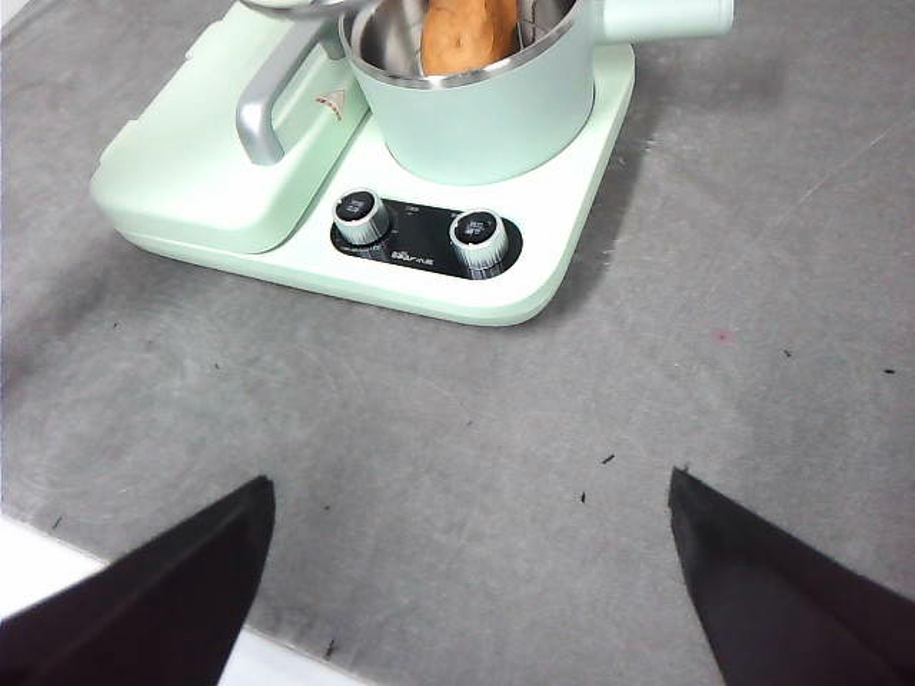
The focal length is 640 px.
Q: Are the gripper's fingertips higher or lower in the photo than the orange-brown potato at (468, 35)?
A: lower
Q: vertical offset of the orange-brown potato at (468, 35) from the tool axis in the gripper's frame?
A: 4.1 in up
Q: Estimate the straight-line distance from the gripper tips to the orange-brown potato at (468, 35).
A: around 13.6 in
